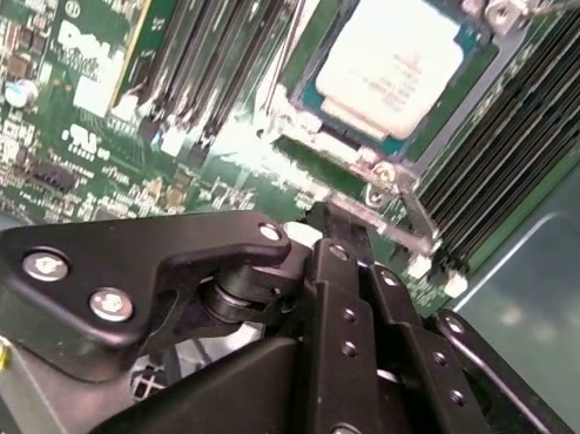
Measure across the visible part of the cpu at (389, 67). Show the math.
True size ~ 4.9 cm
Edges: (330, 25), (438, 102)
Size in the image = sqrt((438 - 330)**2 + (102 - 25)**2) = 133 px
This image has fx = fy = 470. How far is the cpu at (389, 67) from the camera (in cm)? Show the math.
Distance = focal length * true size / size in the image = 470 * 4.9 / 133 = 17.3 cm
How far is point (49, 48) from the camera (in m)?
0.177
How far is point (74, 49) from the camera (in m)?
0.177
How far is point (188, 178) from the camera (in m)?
0.204
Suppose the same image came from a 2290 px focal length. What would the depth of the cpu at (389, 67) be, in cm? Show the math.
Distance = focal length * true size / size in the image = 2290 * 4.9 / 133 = 84.4 cm
